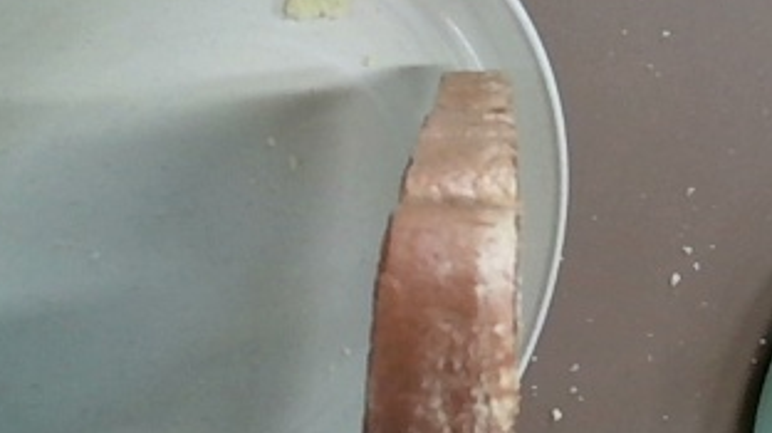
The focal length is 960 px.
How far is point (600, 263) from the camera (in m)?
0.36
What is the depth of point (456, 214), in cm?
13.2
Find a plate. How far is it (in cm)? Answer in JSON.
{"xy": [60, 335], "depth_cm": 21.5}
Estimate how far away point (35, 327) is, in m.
0.21
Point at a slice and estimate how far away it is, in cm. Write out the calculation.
Pixel: (444, 325)
Edges: (366, 391), (517, 400)
Apparent size = sqrt((517 - 366)**2 + (400 - 391)**2) = 151 px
True size ~ 1.9 cm
Distance from the camera = focal length * true size / apparent size = 960 * 1.9 / 151 = 12.1 cm
